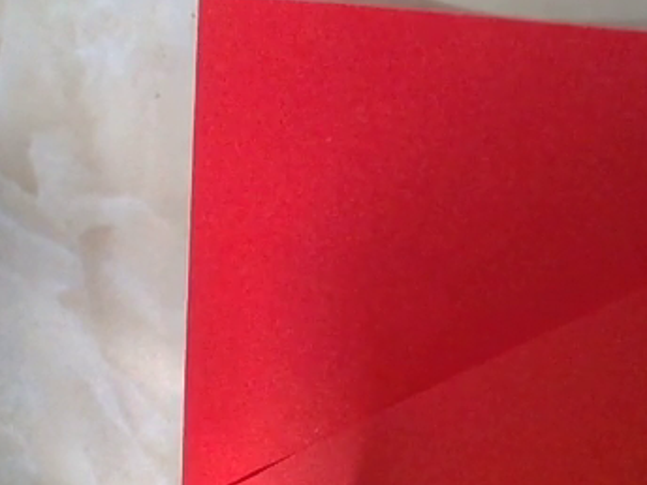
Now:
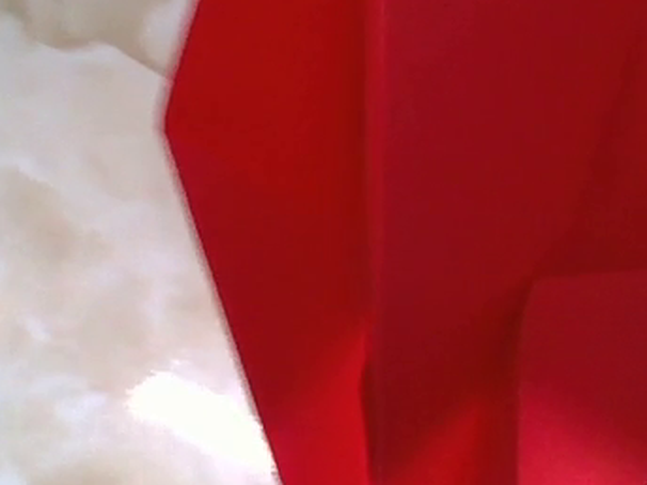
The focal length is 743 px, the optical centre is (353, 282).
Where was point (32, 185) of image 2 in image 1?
out of view
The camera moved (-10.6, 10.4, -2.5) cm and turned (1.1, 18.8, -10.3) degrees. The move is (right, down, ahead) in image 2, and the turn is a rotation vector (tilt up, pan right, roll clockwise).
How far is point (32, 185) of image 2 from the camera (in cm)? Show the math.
In image 1: out of view, so can't triangulate
Depth by eye ≈ 16.7 cm
